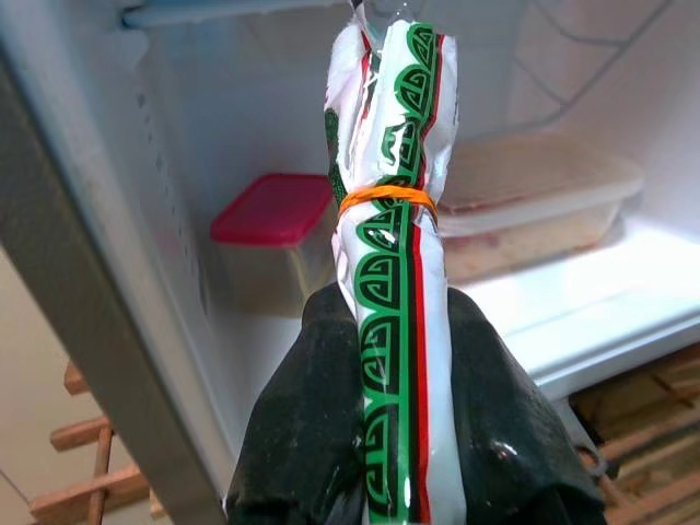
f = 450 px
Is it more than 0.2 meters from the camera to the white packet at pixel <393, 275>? no
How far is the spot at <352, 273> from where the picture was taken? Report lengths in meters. about 0.07 meters
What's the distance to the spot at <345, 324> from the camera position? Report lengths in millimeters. about 70 millimeters
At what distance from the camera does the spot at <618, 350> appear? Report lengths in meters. about 0.27 meters
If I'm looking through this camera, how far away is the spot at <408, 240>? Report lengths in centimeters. about 7 centimeters
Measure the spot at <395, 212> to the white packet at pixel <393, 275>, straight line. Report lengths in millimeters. about 14 millimeters
